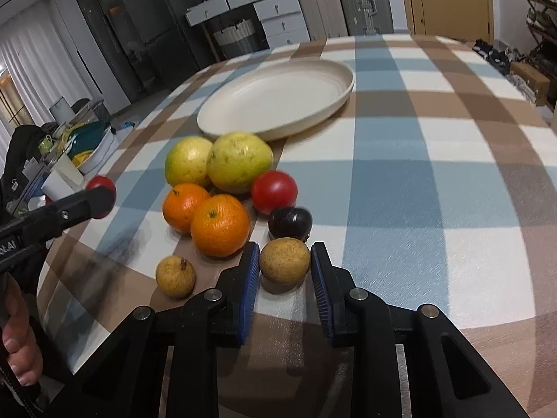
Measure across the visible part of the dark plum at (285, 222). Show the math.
Actual size ≈ 2.7 cm
Edge pixels: (267, 222), (312, 224)
Size in pixels = √((312 − 267)² + (224 − 222)²) = 45 px
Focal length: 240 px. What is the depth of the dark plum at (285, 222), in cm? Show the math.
Distance from the camera = focal length × actual size ÷ size in pixels = 240 × 2.7 ÷ 45 = 14.4 cm
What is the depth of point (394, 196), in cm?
15.7
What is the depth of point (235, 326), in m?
0.067
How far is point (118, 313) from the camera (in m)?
0.147
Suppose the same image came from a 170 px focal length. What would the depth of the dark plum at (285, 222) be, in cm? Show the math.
Distance from the camera = focal length × actual size ÷ size in pixels = 170 × 2.7 ÷ 45 = 10.2 cm
